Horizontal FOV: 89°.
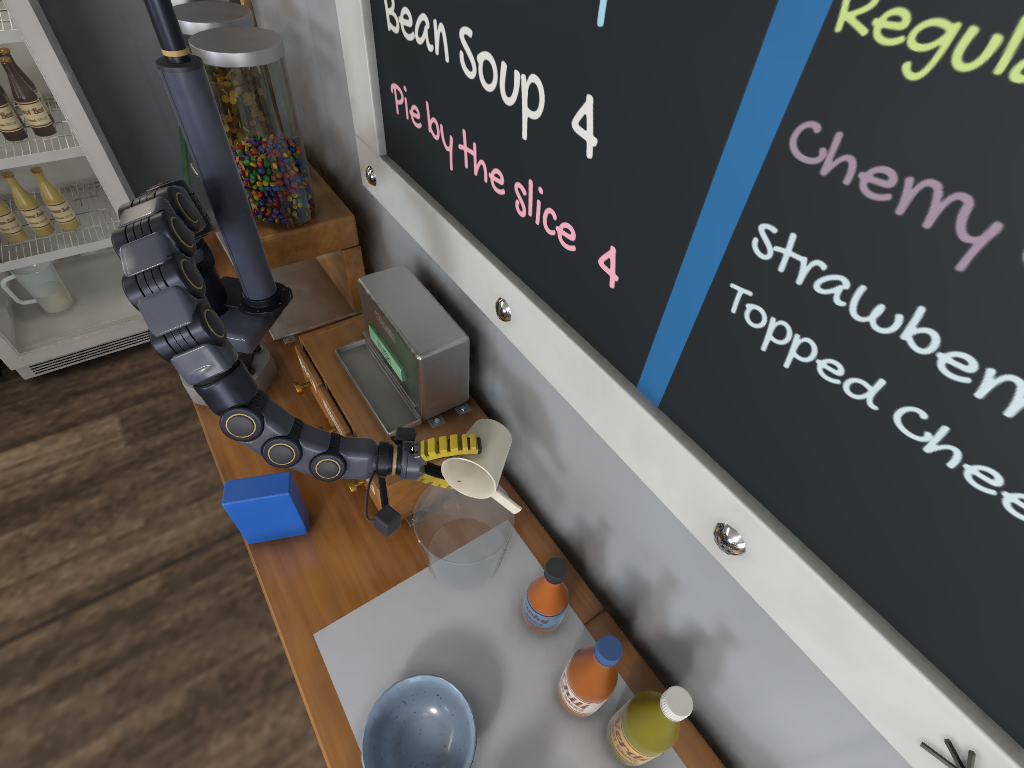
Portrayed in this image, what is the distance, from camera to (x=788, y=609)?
448mm

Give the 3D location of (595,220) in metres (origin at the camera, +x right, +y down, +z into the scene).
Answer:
(0.077, -0.150, 0.483)

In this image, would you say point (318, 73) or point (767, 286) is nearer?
point (767, 286)

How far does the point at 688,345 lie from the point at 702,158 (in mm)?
149

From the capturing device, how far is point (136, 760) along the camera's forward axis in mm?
1279

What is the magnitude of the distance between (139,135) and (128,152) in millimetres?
89

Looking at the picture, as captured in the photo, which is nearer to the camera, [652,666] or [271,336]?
[652,666]

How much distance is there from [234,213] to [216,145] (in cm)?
9.9

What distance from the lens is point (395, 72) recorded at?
2.292 ft

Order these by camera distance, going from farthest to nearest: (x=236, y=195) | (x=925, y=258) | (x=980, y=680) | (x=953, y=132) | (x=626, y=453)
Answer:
(x=236, y=195) → (x=626, y=453) → (x=980, y=680) → (x=925, y=258) → (x=953, y=132)

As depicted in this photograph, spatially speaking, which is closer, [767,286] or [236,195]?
[767,286]

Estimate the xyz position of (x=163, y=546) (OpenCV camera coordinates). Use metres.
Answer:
(-1.088, 0.507, 1.637)

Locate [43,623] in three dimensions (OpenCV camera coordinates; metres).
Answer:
(-1.311, 0.670, 1.468)

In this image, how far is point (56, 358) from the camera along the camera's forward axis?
201.1 centimetres

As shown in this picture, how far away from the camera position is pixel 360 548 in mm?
824

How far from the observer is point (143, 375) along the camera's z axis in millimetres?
2092

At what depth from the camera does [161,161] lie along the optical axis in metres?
2.319

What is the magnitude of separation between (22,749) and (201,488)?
74.7 centimetres

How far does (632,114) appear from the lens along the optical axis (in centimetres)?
40.2

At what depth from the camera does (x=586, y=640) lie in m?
0.755

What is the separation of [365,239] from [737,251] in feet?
3.053

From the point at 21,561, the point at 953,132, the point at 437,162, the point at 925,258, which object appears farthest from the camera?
the point at 21,561

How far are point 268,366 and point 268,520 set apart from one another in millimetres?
354
